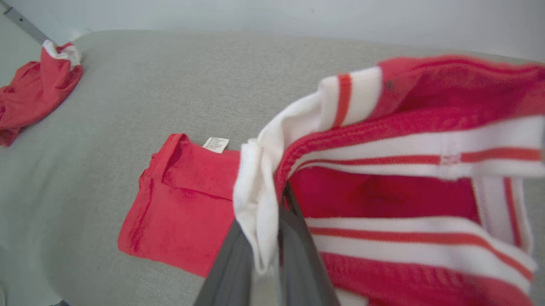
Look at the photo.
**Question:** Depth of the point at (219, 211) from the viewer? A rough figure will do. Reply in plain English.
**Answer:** Roughly 22 centimetres from the viewpoint.

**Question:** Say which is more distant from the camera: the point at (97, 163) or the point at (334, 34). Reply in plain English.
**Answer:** The point at (334, 34) is deeper.

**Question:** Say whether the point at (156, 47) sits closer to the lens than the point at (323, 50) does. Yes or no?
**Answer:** No.

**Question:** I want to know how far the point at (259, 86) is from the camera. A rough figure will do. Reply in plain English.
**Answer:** About 30 centimetres from the camera.

